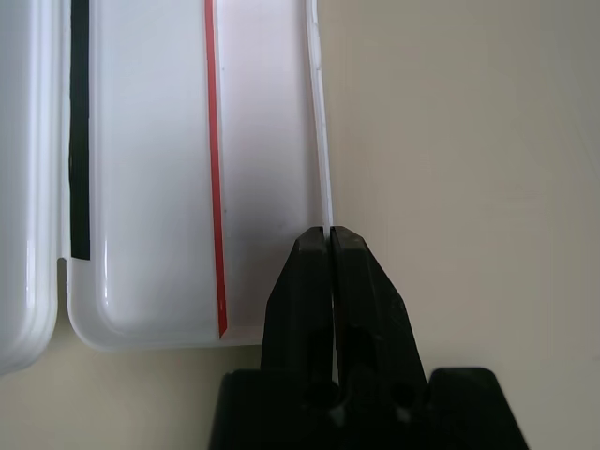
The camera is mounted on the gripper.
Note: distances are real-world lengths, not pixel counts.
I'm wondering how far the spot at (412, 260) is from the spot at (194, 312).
78 mm
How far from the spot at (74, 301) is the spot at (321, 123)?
103 mm
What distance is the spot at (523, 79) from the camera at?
142 mm
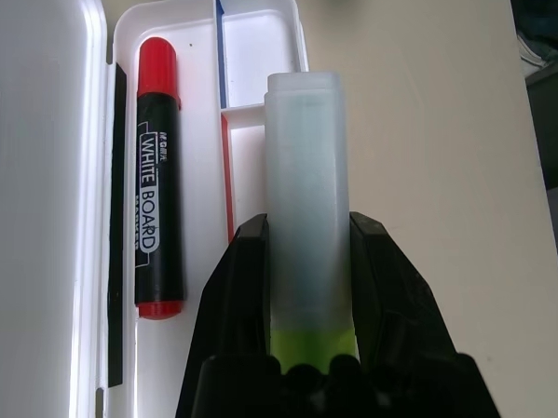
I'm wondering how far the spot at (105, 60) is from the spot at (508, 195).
185 mm
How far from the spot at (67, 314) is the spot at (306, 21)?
169 mm
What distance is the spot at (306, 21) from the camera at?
186 mm
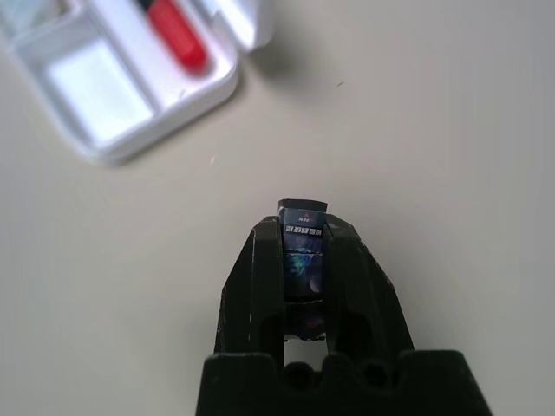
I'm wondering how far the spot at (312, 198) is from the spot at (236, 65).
76 mm
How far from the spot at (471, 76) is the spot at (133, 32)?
186 mm
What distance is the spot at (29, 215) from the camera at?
159 mm
